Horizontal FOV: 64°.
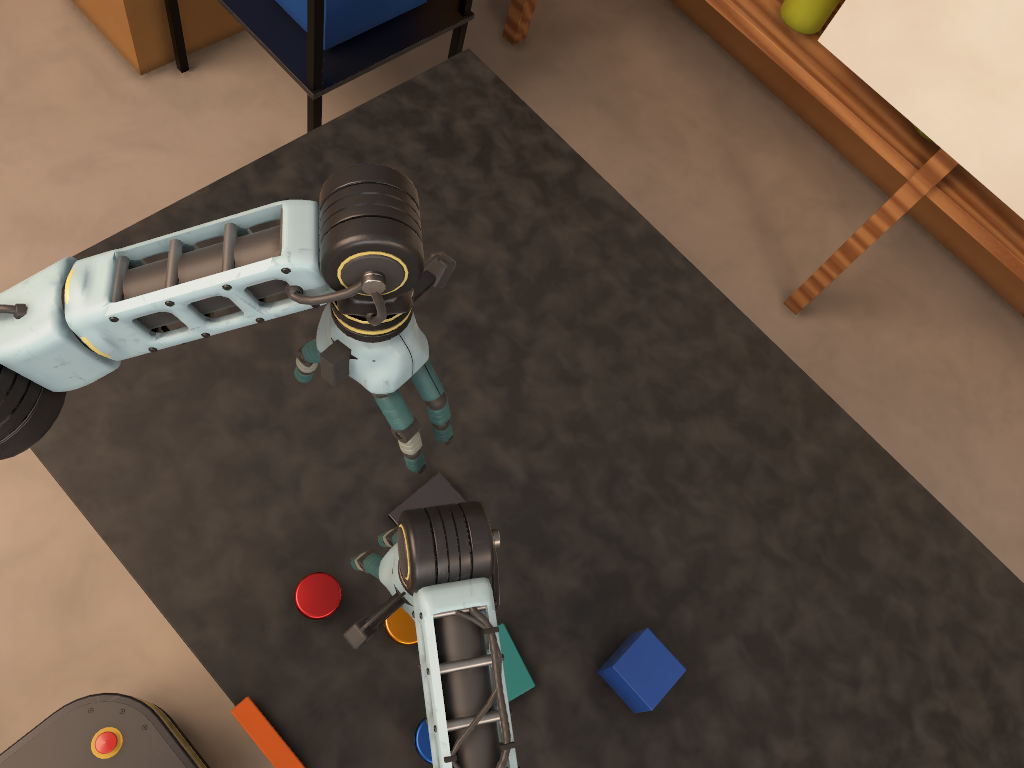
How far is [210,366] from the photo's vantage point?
111.2 centimetres

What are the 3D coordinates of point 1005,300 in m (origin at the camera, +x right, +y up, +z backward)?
(1.546, 0.262, -2.560)

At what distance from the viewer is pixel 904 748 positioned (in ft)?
3.619

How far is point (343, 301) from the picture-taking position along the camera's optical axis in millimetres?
552

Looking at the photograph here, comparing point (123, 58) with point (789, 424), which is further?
point (123, 58)

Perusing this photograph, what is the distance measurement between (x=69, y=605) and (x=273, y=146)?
4.079ft

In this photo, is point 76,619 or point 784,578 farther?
point 76,619

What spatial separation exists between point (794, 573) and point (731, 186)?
161.9cm

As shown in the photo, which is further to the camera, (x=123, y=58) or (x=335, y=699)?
(x=123, y=58)

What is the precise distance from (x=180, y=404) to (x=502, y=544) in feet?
1.529

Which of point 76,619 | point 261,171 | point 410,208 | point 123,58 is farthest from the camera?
point 123,58

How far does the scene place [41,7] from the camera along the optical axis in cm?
221.8

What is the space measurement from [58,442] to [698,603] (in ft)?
2.831

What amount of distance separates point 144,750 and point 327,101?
1.696 metres

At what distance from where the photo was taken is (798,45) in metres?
1.940

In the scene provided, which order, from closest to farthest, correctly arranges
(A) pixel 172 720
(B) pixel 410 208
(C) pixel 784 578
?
1. (B) pixel 410 208
2. (C) pixel 784 578
3. (A) pixel 172 720

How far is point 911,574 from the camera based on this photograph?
1218mm

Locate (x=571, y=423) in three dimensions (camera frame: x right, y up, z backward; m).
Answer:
(0.087, -0.058, -1.198)

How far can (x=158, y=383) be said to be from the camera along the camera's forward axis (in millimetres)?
1086

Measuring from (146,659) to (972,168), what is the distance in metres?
1.951

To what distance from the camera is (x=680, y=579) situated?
1.133 m

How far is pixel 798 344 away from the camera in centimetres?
230.9

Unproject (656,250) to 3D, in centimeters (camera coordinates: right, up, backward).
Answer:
(24.2, 22.4, -137.0)
